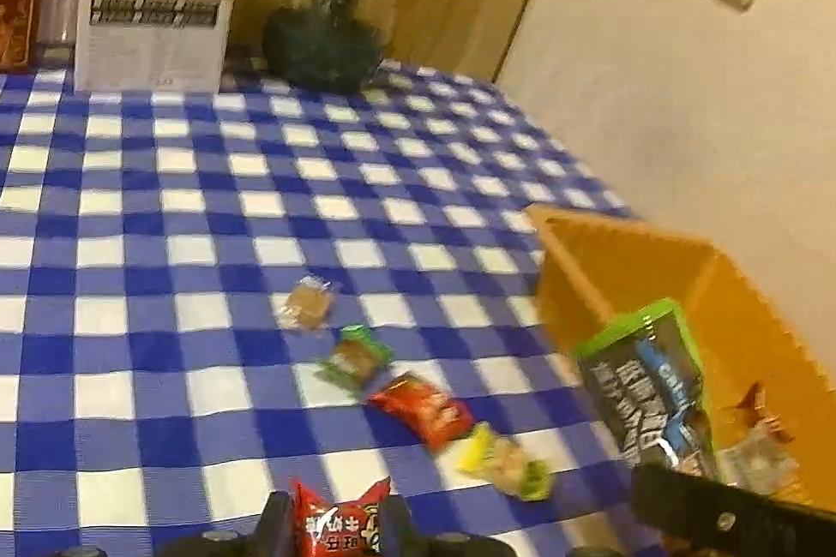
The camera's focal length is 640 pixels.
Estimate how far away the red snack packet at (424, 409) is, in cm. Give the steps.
Physical size ≈ 4.4 cm
Edges: (390, 382), (459, 436)
Size in pixels = √((459 - 390)² + (436 - 382)²) = 88 px
Depth = focal length × physical size / size in pixels = 640 × 4.4 / 88 = 32.0 cm
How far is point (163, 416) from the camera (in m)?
0.287
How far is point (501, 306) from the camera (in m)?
0.421
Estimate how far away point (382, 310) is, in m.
0.384
